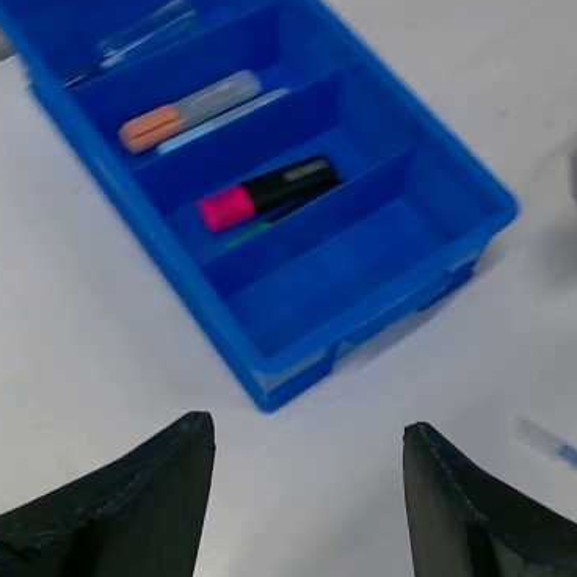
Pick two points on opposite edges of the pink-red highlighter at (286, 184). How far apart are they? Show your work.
Actual size: about 10.4 cm
Opposite edges: (204, 218), (332, 166)
Size in the image = sqrt((332 - 204)^2 + (218 - 166)^2) = 138 px
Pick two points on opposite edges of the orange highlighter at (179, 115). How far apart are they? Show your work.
Actual size: about 11.9 cm
Opposite edges: (122, 144), (255, 77)
Size in the image = sqrt((255 - 122)^2 + (144 - 77)^2) = 149 px
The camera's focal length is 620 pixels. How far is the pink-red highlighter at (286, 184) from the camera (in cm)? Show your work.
Depth = focal length * actual size / size in the image = 620 * 10.4 / 138 = 46.7 cm
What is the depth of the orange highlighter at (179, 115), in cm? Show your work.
Depth = focal length * actual size / size in the image = 620 * 11.9 / 149 = 49.5 cm
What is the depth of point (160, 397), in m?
0.401
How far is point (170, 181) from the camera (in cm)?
42.0
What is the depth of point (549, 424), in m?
0.417
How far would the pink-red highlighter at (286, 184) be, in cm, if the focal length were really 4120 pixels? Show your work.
Depth = focal length * actual size / size in the image = 4120 * 10.4 / 138 = 310.5 cm
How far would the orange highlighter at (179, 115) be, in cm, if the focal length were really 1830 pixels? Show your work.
Depth = focal length * actual size / size in the image = 1830 * 11.9 / 149 = 146.2 cm
